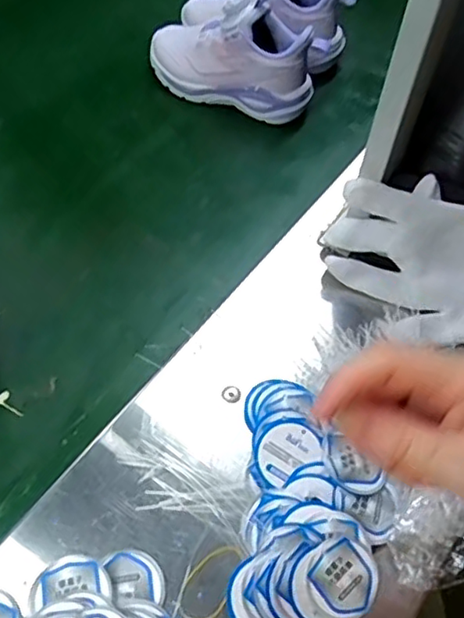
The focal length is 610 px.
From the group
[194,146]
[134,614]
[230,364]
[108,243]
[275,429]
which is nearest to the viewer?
[134,614]

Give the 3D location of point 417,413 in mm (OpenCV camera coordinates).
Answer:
(81, 46, 270)

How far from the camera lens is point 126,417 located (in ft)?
1.445

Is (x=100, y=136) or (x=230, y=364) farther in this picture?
(x=100, y=136)

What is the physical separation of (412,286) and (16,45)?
1.785ft

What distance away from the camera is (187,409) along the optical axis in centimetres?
45.1

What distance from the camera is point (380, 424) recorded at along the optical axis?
0.856ft

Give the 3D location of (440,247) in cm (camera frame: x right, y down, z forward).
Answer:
(16.5, -4.8, 49.6)

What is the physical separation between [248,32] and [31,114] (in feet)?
0.793

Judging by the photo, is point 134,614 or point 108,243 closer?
point 134,614

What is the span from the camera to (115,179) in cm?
61.0

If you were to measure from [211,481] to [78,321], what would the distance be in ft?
0.612

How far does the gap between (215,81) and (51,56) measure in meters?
0.223

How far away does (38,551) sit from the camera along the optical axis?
0.387 m

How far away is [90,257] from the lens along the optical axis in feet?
1.807

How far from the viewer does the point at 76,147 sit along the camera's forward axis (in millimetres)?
635

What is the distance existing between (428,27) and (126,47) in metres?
0.490

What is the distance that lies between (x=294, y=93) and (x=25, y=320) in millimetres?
370

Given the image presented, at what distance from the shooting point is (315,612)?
1.195ft

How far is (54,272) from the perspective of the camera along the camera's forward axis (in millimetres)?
543

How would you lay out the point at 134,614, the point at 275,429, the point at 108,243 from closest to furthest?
the point at 134,614 < the point at 275,429 < the point at 108,243

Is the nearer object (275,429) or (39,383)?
(275,429)

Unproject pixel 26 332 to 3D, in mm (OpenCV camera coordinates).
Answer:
(-172, 20, 510)
